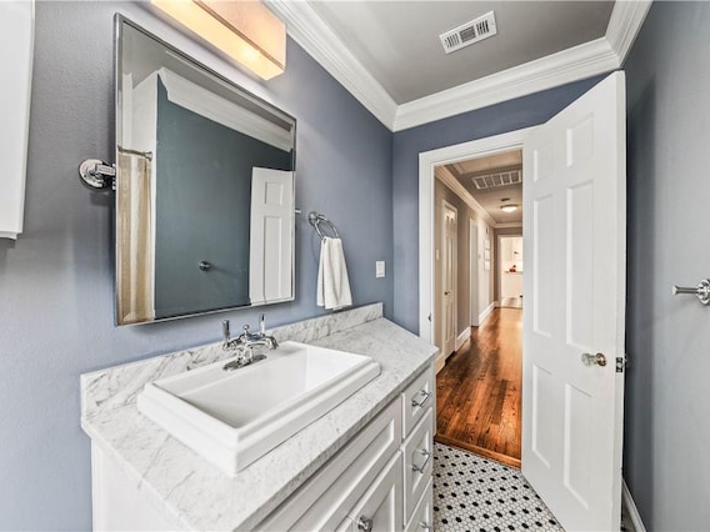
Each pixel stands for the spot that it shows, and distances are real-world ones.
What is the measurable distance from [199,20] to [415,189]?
63.2 inches

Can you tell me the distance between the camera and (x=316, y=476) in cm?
63

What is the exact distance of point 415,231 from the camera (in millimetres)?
2226

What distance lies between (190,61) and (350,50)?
38.9 inches

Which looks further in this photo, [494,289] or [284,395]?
[494,289]

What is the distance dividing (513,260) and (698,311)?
9.76 m

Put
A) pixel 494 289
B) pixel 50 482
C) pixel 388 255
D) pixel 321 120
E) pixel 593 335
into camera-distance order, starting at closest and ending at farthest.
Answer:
pixel 50 482
pixel 593 335
pixel 321 120
pixel 388 255
pixel 494 289

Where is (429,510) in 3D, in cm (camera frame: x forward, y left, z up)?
(130, -31, -104)

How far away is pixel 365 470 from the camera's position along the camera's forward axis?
0.81 metres

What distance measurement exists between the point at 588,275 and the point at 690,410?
546mm

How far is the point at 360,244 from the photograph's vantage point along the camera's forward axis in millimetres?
1910

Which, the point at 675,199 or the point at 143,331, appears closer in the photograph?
the point at 143,331

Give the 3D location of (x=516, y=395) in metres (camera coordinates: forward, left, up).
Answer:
(2.83, -1.48, -1.19)

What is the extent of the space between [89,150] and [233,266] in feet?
1.73

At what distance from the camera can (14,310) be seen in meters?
0.66

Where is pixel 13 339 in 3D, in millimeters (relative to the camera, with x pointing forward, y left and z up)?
(655, 769, -165)

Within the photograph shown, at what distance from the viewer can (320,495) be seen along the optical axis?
0.65 m

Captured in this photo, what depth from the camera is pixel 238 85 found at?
113 cm

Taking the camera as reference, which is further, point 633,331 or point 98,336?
point 633,331

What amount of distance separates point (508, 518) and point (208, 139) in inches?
84.4

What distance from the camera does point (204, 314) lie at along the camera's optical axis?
3.39ft

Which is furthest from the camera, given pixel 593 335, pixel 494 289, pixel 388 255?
pixel 494 289

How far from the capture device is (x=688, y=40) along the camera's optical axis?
3.19 ft
